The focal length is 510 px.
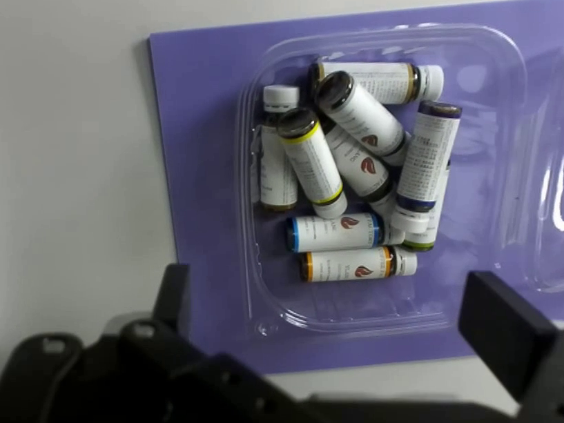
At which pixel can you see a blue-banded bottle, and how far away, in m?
(335,232), 0.337 m

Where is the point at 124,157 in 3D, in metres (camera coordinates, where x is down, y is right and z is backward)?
(-0.035, -0.104, -0.326)

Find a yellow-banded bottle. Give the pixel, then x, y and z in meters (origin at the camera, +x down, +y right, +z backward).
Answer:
(314,164), at (-0.027, 0.018, -0.300)

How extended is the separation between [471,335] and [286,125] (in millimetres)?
165

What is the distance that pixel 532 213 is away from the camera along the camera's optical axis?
14.76 inches

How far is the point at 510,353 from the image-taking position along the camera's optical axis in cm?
13.7

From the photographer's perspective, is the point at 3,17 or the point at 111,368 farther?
the point at 3,17

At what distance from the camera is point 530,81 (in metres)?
0.341

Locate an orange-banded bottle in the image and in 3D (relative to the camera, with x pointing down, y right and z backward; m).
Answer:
(351, 265), at (0.037, 0.046, -0.346)

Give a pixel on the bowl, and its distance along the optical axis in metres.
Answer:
(245, 240), 0.356 metres

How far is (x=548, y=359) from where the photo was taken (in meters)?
0.105

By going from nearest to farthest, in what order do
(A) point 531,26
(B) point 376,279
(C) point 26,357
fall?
(C) point 26,357 → (A) point 531,26 → (B) point 376,279

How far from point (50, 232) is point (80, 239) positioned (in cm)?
2.1

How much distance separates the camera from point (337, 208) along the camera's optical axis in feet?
1.085

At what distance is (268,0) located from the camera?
304 millimetres

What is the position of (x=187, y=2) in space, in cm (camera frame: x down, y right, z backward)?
(-12.3, -5.6, -29.9)

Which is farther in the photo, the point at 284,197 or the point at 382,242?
the point at 382,242

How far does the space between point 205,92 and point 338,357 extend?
0.752ft

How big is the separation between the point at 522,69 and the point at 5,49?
0.319m

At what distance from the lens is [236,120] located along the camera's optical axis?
0.325 m

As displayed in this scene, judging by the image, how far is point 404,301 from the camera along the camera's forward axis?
390 millimetres
